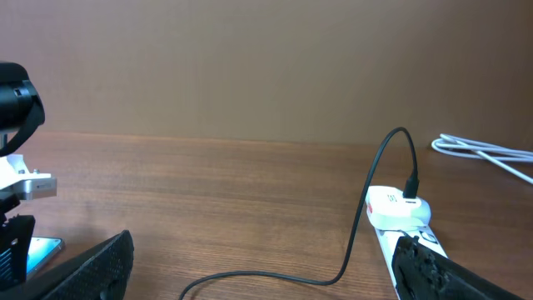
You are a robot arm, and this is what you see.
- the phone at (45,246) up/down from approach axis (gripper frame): down 175 millimeters
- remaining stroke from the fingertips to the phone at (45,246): 178 millimeters
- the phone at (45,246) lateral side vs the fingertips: left
